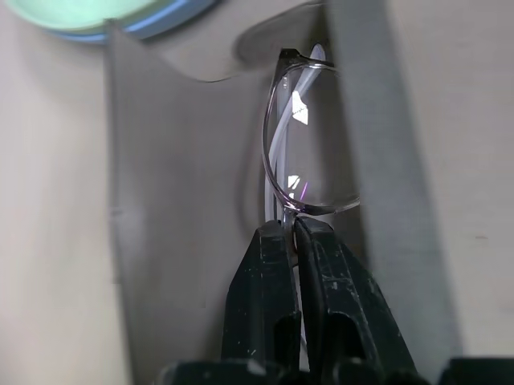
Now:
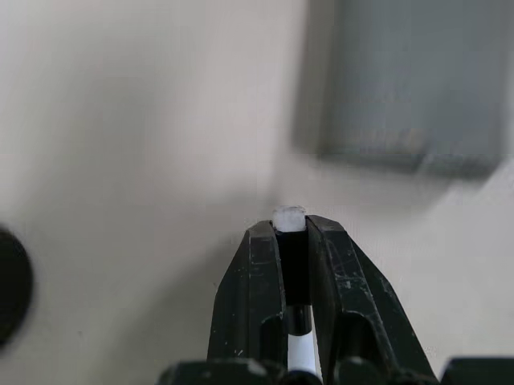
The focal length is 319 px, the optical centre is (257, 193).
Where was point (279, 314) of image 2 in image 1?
on the gripper
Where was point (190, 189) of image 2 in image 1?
out of view
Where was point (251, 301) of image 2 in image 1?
on the gripper
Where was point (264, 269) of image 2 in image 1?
on the gripper
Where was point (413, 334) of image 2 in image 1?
on the gripper
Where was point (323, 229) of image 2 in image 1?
on the gripper
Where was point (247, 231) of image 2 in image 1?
on the gripper
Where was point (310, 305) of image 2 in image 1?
on the gripper
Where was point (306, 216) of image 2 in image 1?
on the gripper
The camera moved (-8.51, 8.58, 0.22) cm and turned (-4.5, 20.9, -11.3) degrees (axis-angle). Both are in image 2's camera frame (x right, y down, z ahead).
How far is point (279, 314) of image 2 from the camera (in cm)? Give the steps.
In image 1: it moves with the camera, so can't triangulate
Estimated depth ≈ 6.1 cm
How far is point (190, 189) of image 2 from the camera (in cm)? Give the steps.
In image 1: out of view, so can't triangulate
Estimated depth ≈ 12.7 cm
